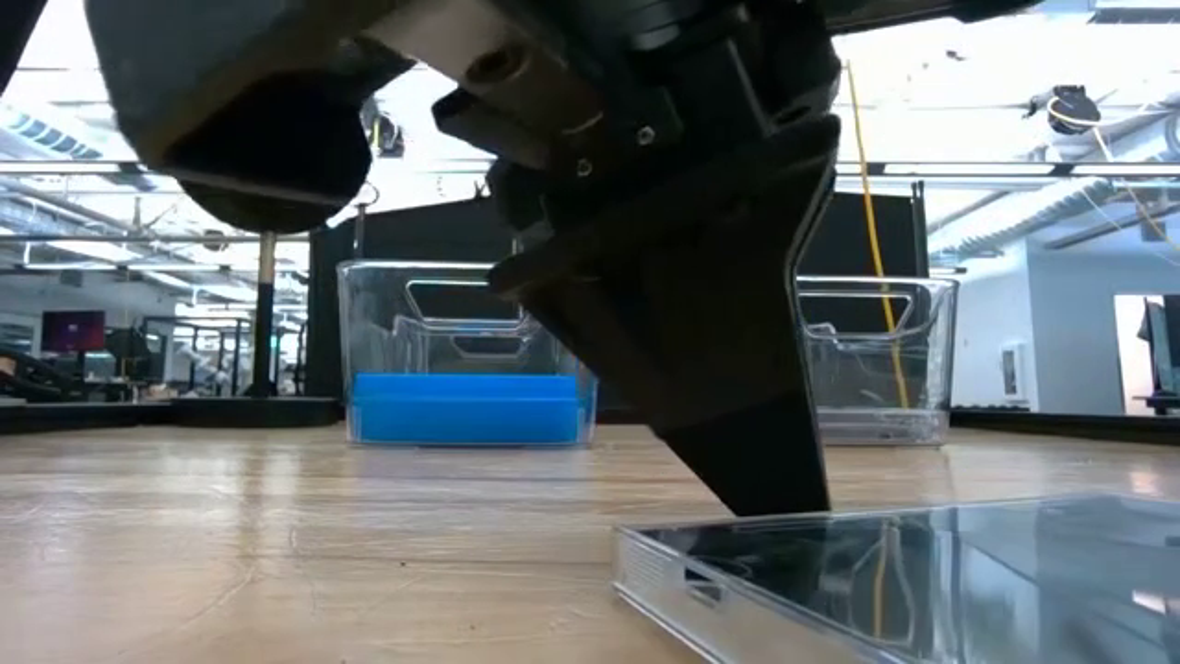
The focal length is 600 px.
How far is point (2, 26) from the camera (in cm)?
31.0
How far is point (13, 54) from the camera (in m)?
0.321
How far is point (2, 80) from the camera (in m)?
0.327
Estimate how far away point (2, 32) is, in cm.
31.2
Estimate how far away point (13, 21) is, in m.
0.311
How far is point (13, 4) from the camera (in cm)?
30.6
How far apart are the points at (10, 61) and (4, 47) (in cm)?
0.8
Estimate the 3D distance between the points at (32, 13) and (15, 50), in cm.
2.4
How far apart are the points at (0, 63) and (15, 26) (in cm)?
2.4
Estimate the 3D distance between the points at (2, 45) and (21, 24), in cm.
1.5
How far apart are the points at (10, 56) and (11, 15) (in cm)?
2.3
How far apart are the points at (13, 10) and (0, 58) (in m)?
0.029
